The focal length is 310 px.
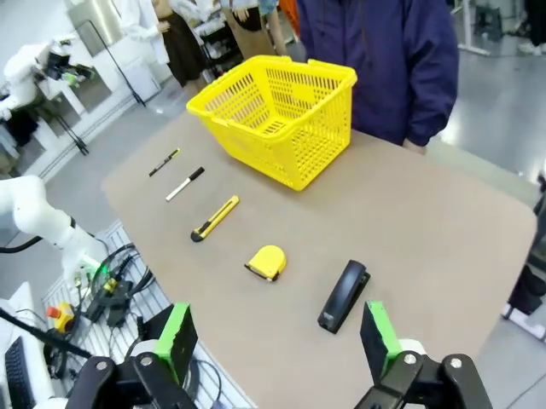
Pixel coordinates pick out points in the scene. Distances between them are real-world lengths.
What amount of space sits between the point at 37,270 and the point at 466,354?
3431 mm

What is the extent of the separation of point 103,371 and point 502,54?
373.9cm

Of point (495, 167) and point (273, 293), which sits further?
point (495, 167)

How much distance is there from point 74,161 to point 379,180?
4406 millimetres

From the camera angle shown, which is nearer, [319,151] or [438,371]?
[438,371]

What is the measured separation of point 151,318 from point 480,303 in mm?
778

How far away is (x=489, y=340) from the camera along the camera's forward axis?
1038 mm

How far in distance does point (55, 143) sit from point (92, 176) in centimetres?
130.2

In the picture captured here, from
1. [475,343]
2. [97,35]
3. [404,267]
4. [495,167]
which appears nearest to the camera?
[475,343]

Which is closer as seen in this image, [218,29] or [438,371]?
[438,371]

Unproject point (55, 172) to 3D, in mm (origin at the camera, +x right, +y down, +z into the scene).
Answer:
(-3258, -592, 3791)

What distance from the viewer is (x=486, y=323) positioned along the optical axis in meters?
0.39

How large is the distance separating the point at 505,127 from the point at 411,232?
1998mm

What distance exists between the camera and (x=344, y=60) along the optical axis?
757 millimetres

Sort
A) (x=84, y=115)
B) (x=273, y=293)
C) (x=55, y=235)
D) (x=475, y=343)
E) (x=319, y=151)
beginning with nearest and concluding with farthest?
(x=475, y=343), (x=273, y=293), (x=319, y=151), (x=55, y=235), (x=84, y=115)

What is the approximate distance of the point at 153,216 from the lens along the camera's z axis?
2.621 feet

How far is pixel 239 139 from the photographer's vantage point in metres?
0.65

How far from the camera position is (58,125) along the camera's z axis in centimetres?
357.3

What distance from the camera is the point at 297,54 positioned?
10.672ft

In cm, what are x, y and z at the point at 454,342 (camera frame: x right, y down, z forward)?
(27.9, 20.1, 39.1)

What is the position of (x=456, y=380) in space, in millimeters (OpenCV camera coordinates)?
(59, 54, 76)

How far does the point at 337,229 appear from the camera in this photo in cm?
59.2

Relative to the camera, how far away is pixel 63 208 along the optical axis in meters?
3.01
